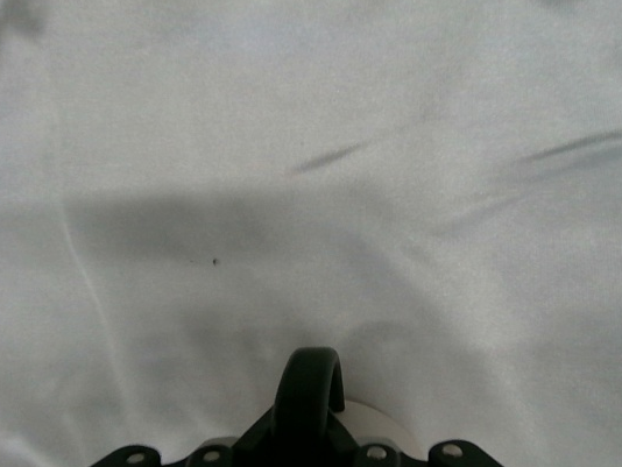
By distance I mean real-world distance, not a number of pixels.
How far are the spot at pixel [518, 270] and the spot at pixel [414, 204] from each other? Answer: About 5.0 cm, straight-line.
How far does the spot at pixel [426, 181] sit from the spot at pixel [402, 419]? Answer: roughly 10.6 cm
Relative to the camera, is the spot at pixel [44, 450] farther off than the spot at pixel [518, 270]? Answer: Yep
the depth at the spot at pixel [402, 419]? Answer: Around 19.7 cm.
